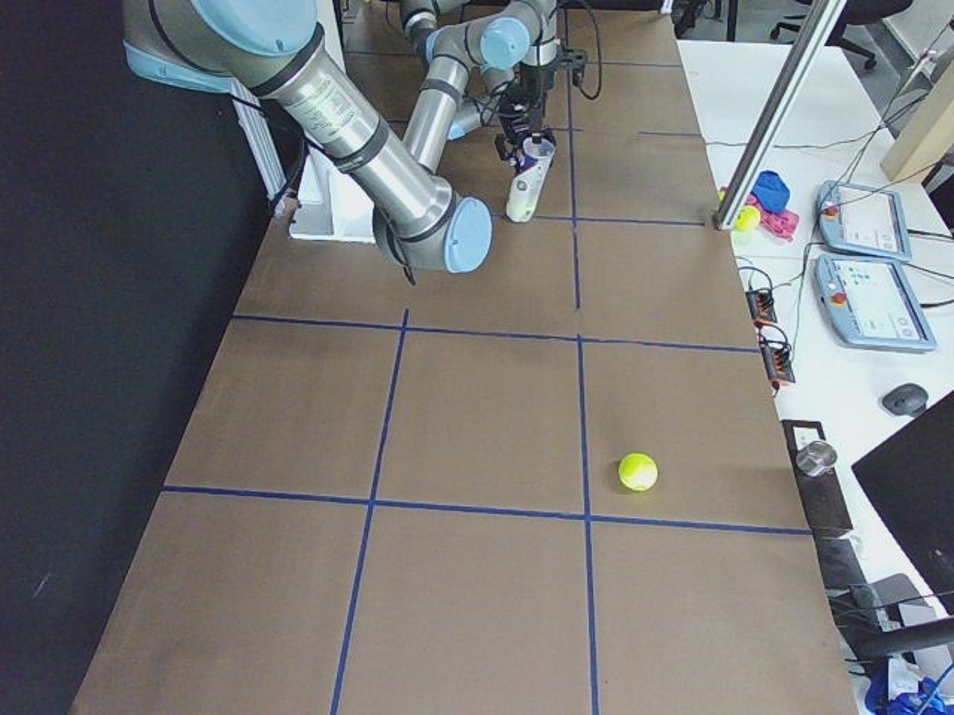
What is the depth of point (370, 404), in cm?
114.4
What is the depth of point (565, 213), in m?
1.482
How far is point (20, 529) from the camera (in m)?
0.821
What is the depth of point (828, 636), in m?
0.895
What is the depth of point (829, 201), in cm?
161.8
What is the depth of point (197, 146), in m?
1.194
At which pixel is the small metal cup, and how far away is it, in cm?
(816, 458), 108.6 cm
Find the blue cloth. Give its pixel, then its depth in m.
(771, 191), 1.669 m
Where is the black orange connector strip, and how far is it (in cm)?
(777, 358), 128.8 cm
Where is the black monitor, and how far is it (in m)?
(908, 478), 0.886 m
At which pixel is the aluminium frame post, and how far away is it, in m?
(811, 37), 1.033 m
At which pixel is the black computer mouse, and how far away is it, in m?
(904, 398), 1.242 m
